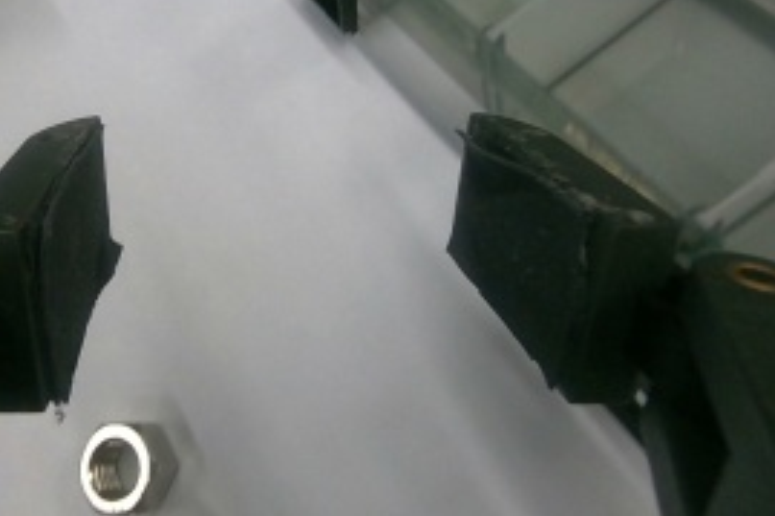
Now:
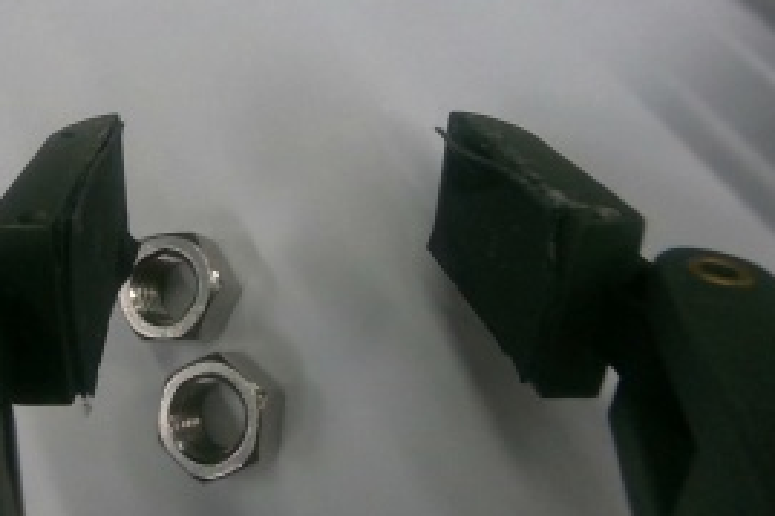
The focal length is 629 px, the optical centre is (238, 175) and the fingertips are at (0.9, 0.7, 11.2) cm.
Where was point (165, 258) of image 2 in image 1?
[115, 443]
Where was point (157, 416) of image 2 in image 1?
out of view
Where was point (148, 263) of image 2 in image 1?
[102, 446]
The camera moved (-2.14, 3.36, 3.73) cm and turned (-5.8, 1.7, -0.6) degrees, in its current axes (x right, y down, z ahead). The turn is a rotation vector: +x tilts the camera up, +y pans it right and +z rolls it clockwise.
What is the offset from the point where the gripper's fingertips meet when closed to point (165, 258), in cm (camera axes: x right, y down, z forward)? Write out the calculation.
In image 1: (115, 443)
Lens distortion: small
Without the rotation = (115, 443) rotated by (5.8, -1.7, 0.6) degrees = (98, 371)
Parallax in y = 371 - 258 = 113 px
Pixels from centre = 371 - 175 = 196 px
Depth = (focal length * move down - pixels from centre * move ahead) / parallax = (629 * 3.36 - 196 * 3.73) / 113 = (2113.44 - 731.08) / 113 = 1382.36 / 113 = 12.2 cm
Right of the camera = (x - centre x) * depth / focal length = (165 - 238) * 12.2 / 629 = -1.4 cm
Down from the camera = (y - centre y) * depth / focal length = (258 - 175) * 12.2 / 629 = 1.6 cm
From the fingertips = (right, down, depth) - fingertips = (-1.4, 1.6, 12.2) - (0.9, 0.7, 11.2) = (-2.3, 0.9, 1.0) cm
Between the fingers? maybe
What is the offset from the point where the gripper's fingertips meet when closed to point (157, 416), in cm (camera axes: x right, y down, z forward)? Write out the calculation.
In image 1: out of view, so can't triangulate
Estimated depth: about 12.5 cm
Right of the camera = (x - centre x) * depth / focal length = (157 - 238) * 12.5 / 629 = -1.6 cm
Down from the camera = (y - centre y) * depth / focal length = (416 - 175) * 12.5 / 629 = 4.8 cm
From the fingertips = (right, down, depth) - fingertips = (-1.6, 4.8, 12.5) - (0.9, 0.7, 11.2) = (-2.5, 4.1, 1.3) cm
Between the fingers? no
